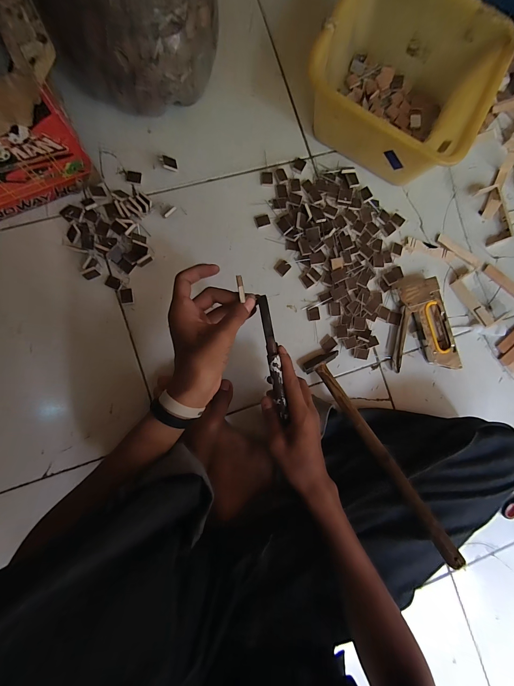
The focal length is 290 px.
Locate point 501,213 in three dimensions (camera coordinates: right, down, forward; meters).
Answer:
(0.467, -0.243, 0.538)

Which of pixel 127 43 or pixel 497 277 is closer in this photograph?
pixel 127 43

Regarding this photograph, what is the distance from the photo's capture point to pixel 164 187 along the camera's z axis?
0.52m

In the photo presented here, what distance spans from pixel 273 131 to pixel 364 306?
0.35 meters

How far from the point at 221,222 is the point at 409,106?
41.9cm

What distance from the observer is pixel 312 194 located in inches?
20.76

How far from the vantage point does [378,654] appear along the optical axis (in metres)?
0.28

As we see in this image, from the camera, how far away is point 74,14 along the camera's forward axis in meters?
0.39

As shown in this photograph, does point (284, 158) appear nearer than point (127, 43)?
No

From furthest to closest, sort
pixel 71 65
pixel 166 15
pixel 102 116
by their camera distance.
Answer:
pixel 102 116 → pixel 71 65 → pixel 166 15

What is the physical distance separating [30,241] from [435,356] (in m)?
0.70

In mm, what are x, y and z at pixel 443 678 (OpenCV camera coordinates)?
(327, 586, 448)

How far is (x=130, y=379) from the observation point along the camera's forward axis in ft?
1.58

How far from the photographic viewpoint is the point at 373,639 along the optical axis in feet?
0.94

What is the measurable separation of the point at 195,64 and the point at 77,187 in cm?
25.4

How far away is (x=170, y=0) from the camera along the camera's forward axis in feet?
1.25

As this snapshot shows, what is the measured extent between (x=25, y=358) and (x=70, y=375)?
0.230 feet

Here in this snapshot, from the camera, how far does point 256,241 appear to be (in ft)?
1.70

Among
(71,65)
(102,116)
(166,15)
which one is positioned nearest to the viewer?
(166,15)

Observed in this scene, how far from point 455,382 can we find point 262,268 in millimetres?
413

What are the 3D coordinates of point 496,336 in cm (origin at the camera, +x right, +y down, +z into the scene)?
(45.5, -1.2, 52.4)

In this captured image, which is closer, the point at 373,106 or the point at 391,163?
the point at 391,163

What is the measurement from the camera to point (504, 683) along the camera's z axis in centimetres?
60.8
